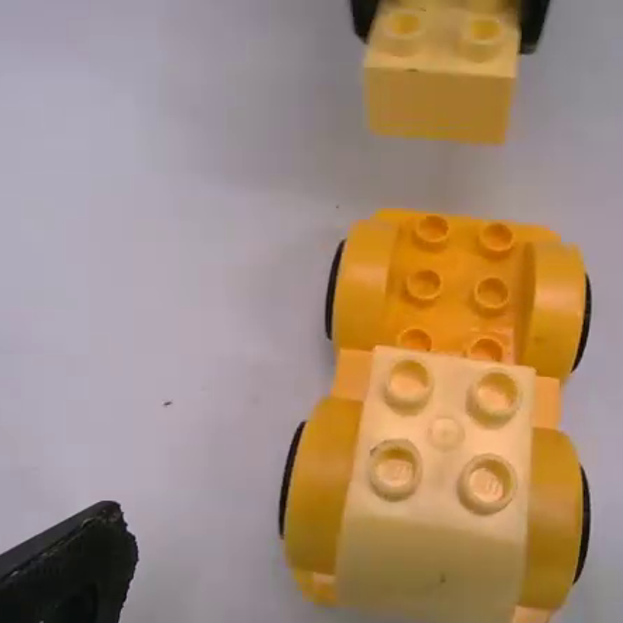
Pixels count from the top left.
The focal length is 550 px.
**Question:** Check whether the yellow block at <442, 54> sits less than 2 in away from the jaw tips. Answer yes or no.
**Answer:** no

